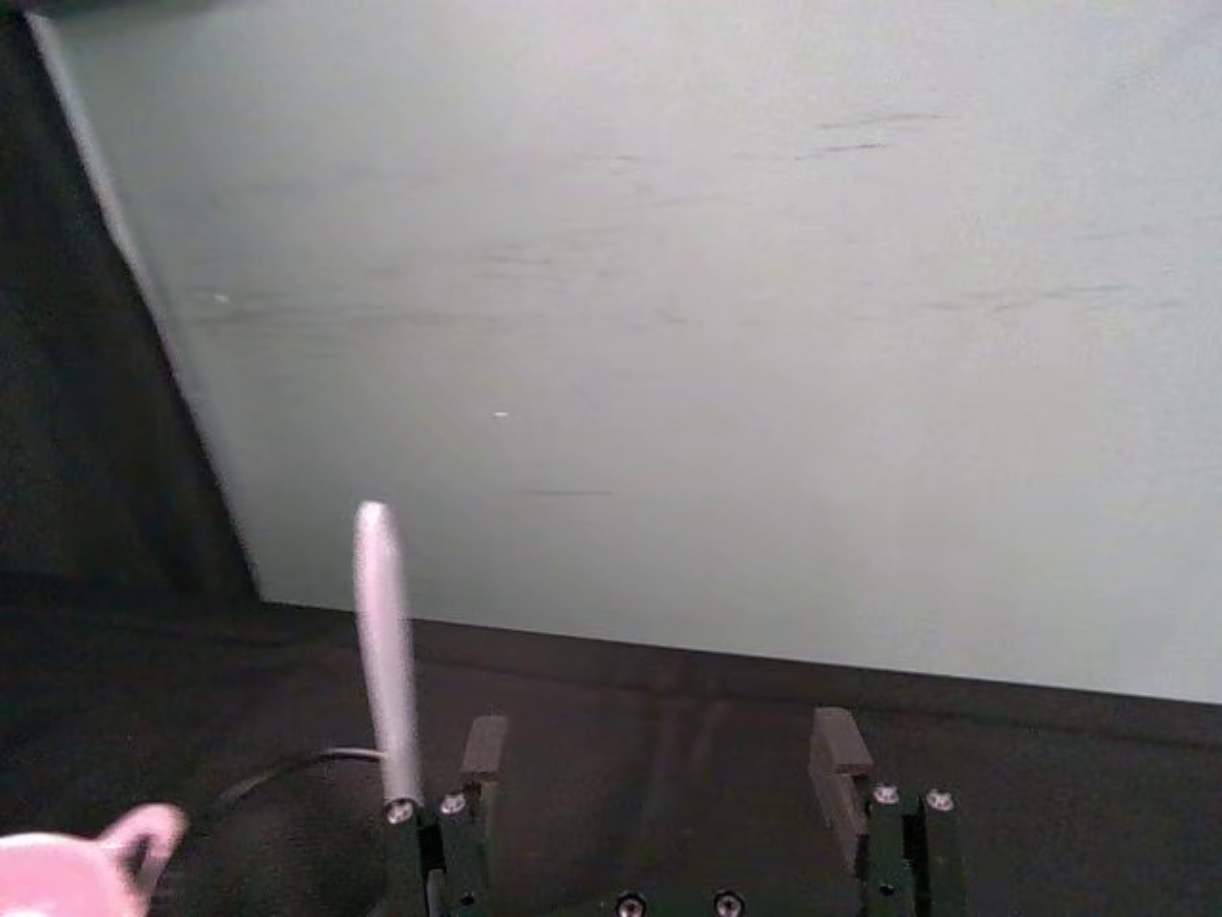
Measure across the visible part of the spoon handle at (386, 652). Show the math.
Physical span ≈ 1.3 cm
Endpoints: (362, 656), (411, 649)
Span in the image = √((411 − 362)² + (656 − 649)²) = 49 px
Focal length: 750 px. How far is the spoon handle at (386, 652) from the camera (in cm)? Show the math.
Distance = focal length × physical span / span in the image = 750 × 1.3 / 49 = 19.9 cm
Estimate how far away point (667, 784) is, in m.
0.374
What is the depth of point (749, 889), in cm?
32.1
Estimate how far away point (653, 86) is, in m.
0.622
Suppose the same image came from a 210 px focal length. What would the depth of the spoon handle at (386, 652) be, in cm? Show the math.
Distance = focal length × physical span / span in the image = 210 × 1.3 / 49 = 5.6 cm
